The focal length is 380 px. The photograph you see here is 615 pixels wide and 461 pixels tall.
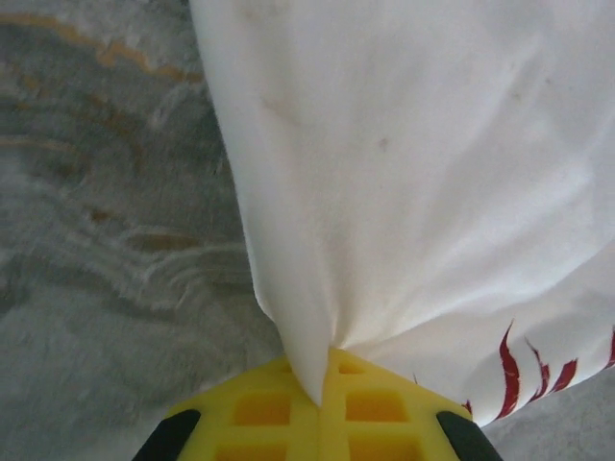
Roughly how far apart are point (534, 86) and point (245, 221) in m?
0.096

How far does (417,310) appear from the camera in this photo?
0.345ft

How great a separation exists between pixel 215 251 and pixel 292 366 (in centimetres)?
3.2

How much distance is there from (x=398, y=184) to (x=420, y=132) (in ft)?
0.050

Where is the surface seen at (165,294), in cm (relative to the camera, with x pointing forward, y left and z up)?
(8.6, 3.4, -1.4)

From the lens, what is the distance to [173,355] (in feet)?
0.294

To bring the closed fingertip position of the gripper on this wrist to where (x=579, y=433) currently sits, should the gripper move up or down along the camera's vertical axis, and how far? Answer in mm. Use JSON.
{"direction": "down", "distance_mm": 73}

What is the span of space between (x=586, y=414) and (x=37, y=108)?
10.44 inches

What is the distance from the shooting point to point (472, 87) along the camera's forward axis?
0.103 metres

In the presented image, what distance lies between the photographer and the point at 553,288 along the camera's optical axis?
0.135 m

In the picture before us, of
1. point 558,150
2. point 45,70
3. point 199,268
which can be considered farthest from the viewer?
point 558,150

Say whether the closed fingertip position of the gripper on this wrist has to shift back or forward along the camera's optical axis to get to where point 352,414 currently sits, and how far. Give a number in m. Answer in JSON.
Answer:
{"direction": "back", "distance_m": 0.022}

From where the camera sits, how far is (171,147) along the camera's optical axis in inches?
3.17

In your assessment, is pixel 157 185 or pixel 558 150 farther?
pixel 558 150

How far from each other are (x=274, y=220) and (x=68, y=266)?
0.043 meters

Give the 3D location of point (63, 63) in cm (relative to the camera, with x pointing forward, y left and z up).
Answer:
(6.9, 4.6, 3.1)

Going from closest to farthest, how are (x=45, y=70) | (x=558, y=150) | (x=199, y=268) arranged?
(x=45, y=70)
(x=199, y=268)
(x=558, y=150)

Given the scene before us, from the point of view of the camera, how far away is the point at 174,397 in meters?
0.092

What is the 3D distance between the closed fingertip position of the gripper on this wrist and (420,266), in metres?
0.040

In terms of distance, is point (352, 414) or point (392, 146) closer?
point (352, 414)

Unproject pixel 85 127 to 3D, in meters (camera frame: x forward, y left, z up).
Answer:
(0.072, 0.044, 0.020)

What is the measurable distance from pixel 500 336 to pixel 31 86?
13.9cm

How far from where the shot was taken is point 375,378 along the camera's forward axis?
0.074 m

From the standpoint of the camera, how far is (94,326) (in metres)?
0.080

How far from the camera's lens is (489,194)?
112 mm

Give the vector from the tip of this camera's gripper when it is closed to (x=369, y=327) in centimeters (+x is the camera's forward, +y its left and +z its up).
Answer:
(0.5, -1.4, 1.0)

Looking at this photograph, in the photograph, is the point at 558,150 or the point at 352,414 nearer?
the point at 352,414
